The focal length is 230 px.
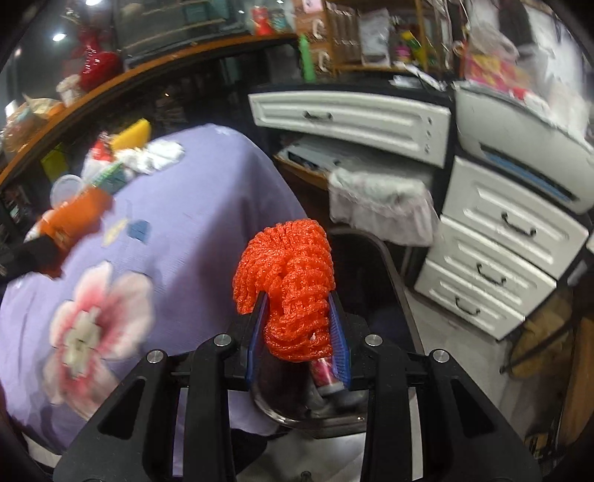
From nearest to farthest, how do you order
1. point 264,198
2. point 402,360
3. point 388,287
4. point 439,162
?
point 402,360 → point 388,287 → point 264,198 → point 439,162

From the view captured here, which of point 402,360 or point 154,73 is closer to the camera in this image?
point 402,360

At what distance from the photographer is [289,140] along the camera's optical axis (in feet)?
3.35

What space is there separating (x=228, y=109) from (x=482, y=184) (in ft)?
5.34

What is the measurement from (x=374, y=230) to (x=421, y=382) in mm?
675

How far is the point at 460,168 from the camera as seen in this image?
417mm

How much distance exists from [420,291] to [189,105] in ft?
6.29

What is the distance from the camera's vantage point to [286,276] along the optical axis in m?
0.11

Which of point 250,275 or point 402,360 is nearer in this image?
point 402,360

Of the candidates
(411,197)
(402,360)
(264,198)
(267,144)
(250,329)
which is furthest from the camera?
(267,144)

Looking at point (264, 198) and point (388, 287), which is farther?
point (264, 198)

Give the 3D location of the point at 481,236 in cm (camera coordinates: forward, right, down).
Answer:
(45.6, 48.1, -0.7)

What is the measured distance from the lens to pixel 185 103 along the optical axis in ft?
4.70

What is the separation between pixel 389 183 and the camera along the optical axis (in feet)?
1.93

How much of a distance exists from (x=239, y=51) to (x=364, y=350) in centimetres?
131.0

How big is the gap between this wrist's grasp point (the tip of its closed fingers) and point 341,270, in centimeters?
32.0

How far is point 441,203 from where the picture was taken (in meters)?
0.52

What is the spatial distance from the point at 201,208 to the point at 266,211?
0.17 metres

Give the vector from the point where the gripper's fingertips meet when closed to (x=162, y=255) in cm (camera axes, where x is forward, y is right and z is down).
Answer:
(3.0, -10.9, -2.4)

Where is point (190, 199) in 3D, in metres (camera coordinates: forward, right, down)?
(0.215, -0.110, -0.041)

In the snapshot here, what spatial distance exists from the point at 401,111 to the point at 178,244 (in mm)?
541

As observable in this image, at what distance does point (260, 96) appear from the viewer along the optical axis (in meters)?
0.77

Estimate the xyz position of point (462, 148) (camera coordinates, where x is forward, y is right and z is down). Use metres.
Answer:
(0.395, 0.379, -0.211)

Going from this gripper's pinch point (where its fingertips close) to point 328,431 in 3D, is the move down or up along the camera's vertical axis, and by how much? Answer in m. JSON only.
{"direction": "down", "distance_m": 0.170}

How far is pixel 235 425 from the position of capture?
0.620ft

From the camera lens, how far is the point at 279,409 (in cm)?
21.2

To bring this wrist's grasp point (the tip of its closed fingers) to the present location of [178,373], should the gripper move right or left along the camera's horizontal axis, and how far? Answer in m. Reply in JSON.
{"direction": "left", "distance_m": 0.042}
